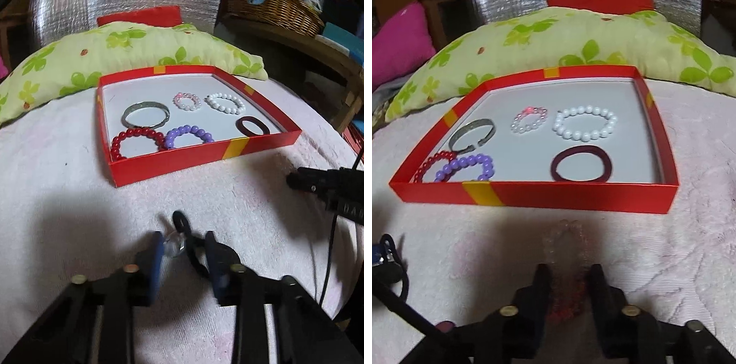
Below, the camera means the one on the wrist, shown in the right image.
In this photo, of the red tray at (563, 197) and the green floral pillow at (581, 40), the more distant one is the green floral pillow.
The nearer to the camera, of the surface at (646, 67) and the surface at (556, 171), is the surface at (556, 171).
In this photo, of the surface at (402, 239) and the surface at (531, 33), the more distant one is the surface at (531, 33).
